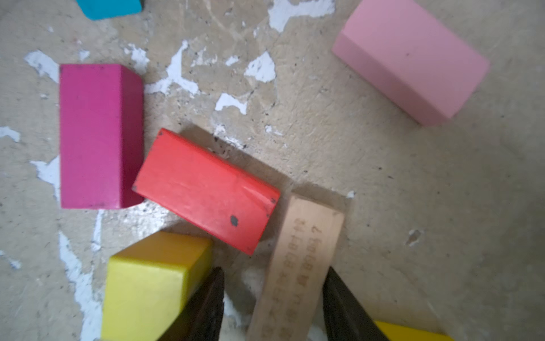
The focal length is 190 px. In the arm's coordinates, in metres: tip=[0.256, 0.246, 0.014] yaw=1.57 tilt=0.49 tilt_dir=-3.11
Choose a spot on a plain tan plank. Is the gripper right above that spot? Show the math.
Plain tan plank: at (303, 252)
Going straight down, the gripper lands at: (269, 279)
Gap right in the picture ≈ 0.015 m
Gap up in the picture ≈ 0.016 m
Picture right, in the arm's axes = (cos(yaw), sin(yaw)) = (cos(1.57), sin(1.57)) = (0.001, 1.000)
Picture up, in the arm's axes = (-sin(yaw), cos(yaw)) = (-1.000, 0.001)
Move = gap right × picture right + gap up × picture up = 0.015 × (0.001, 1.000) + 0.016 × (-1.000, 0.001) = (-0.016, 0.015) m
New position = tip + move = (0.256, 0.246) + (-0.016, 0.015) = (0.240, 0.261) m
Distance to move = √((-0.016)² + 0.015²) = 0.022 m
Lined up (within 0.02 m)? 0.022 ≥ 0.02, so no
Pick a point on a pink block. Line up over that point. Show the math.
Pink block: at (394, 43)
Going straight down, the gripper lands at: (269, 279)
Gap right in the picture ≈ 0.054 m
Gap up in the picture ≈ 0.101 m
Picture right, in the arm's axes = (cos(yaw), sin(yaw)) = (cos(1.57), sin(1.57)) = (0.001, 1.000)
Picture up, in the arm's axes = (-sin(yaw), cos(yaw)) = (-1.000, 0.001)
Move = gap right × picture right + gap up × picture up = 0.054 × (0.001, 1.000) + 0.101 × (-1.000, 0.001) = (-0.101, 0.054) m
New position = tip + move = (0.256, 0.246) + (-0.101, 0.054) = (0.155, 0.300) m
Distance to move = √((-0.101)² + 0.054²) = 0.115 m
Lined up to begin with (within 0.02 m)? 0.115 ≥ 0.02, so no
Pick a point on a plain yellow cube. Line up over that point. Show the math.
Plain yellow cube: at (157, 271)
Going straight down, the gripper lands at: (269, 279)
Gap right in the picture ≈ -0.040 m
Gap up in the picture ≈ 0.016 m
Picture right, in the arm's axes = (cos(yaw), sin(yaw)) = (cos(1.57), sin(1.57)) = (0.001, 1.000)
Picture up, in the arm's axes = (-sin(yaw), cos(yaw)) = (-1.000, 0.001)
Move = gap right × picture right + gap up × picture up = -0.040 × (0.001, 1.000) + 0.016 × (-1.000, 0.001) = (-0.016, -0.040) m
New position = tip + move = (0.256, 0.246) + (-0.016, -0.040) = (0.240, 0.206) m
Distance to move = √((-0.016)² + (-0.040)²) = 0.043 m
Lined up to begin with (within 0.02 m)? 0.043 ≥ 0.02, so no
